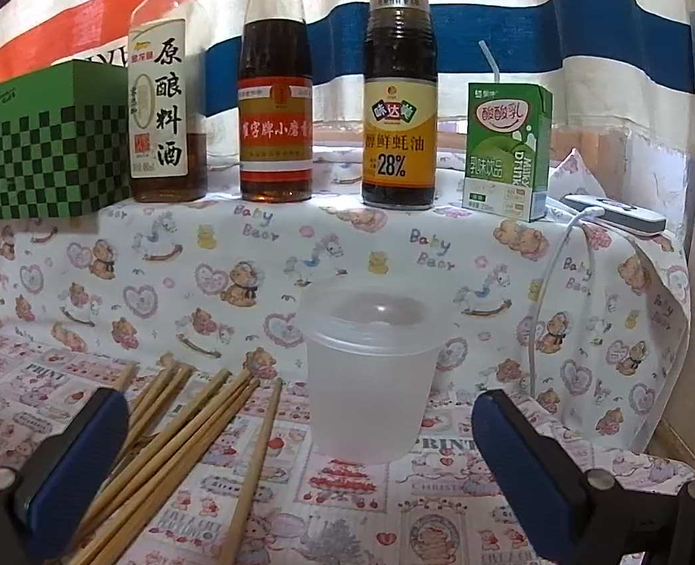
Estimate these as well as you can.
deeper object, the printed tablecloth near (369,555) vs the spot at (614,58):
The spot at (614,58)
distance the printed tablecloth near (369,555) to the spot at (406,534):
1.0 in
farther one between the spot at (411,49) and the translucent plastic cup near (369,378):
The spot at (411,49)
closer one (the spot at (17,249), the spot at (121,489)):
The spot at (121,489)
